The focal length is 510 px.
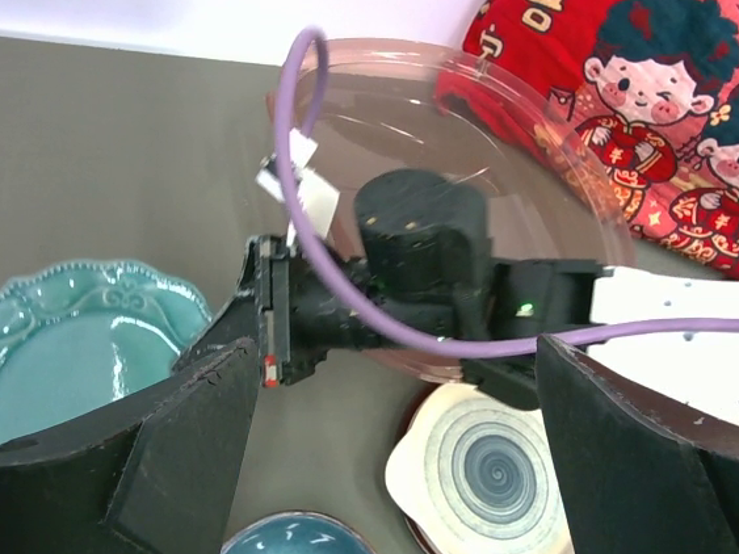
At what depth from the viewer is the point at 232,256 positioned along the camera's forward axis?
1.750ft

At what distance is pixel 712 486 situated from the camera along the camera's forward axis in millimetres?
62

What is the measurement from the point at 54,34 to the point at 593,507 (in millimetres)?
772

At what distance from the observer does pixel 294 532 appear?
363 mm

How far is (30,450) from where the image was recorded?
0.237 ft

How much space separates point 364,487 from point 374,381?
9.9 centimetres

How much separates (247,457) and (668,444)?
411 mm

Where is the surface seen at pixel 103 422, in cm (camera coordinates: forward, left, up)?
(8.9, 4.5, -2.5)

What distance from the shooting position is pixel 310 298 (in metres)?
0.334

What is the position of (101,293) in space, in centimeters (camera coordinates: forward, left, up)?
(39.1, 20.0, -1.2)

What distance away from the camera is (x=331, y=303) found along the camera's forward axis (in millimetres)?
330

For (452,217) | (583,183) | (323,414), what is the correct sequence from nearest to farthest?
(452,217), (323,414), (583,183)

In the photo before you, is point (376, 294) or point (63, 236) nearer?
point (376, 294)

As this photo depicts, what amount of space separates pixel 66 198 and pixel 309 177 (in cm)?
31.1

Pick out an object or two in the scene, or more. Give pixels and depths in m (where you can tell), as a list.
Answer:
- plate [72, 362]: 0.387 m
- purple cable [349, 297]
- mat [339, 461]: 0.451 m

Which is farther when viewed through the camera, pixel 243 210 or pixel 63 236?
pixel 243 210

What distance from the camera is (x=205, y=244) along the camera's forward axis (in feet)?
1.745

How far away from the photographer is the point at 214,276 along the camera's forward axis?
0.516m
